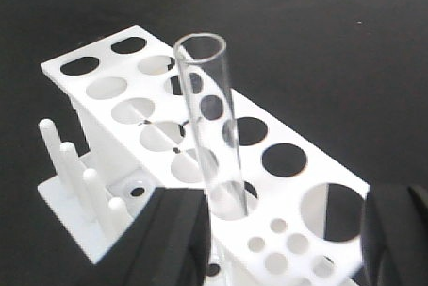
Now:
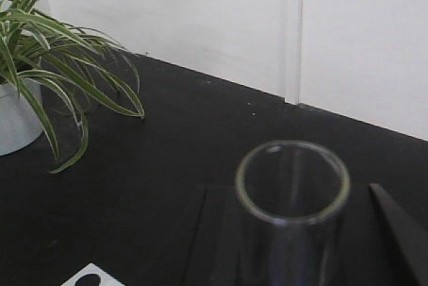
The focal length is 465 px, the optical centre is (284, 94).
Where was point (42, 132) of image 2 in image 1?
out of view
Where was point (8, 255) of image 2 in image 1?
[46, 43]
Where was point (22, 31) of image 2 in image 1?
out of view
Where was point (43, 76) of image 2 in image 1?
out of view
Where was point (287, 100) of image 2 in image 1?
out of view
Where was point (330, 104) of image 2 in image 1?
out of view
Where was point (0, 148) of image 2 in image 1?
out of view
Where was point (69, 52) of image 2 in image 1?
out of view
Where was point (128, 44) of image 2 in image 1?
out of view
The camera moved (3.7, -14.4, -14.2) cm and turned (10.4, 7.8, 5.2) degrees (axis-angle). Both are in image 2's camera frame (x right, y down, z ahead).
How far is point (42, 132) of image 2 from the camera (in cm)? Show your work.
Same point in image 1: out of view, so can't triangulate
Estimated depth ≈ 81.9 cm
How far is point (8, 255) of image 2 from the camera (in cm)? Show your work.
Same point in image 1: (46, 43)
Lens distortion: small
With the camera's turn undone = (46, 43) rotated by (-10.4, -7.8, -5.2) degrees = (-41, 154)
Parallax in y = 154 - 255 = -101 px
Pixels from centre = 154 - 94 = 60 px
Depth = (focal length · move down - pixels from centre · move ahead) / parallax = (465 · (-14.4) - 60 · (-14.2)) / (-101) = (-6696 - (-852)) / (-101) = -5844 / (-101) = 57.9 cm
